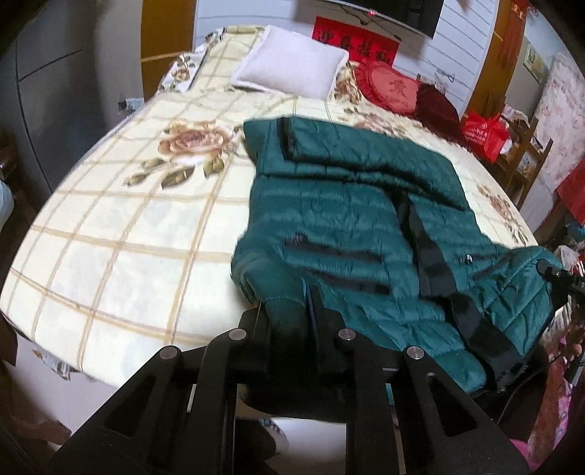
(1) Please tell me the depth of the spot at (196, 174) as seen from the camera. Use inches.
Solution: The distance between the camera and the spot at (196, 174) comes out to 13.3 inches.
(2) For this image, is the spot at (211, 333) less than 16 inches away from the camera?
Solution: Yes.
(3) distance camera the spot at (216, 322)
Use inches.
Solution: Looking through the camera, the spot at (216, 322) is about 8.0 inches away.
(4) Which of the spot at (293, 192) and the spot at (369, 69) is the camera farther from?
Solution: Comparing the spot at (293, 192) with the spot at (369, 69), the object at greater depth is the spot at (369, 69).
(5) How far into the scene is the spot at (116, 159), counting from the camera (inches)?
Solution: Measured from the camera, the spot at (116, 159) is 13.6 inches away.
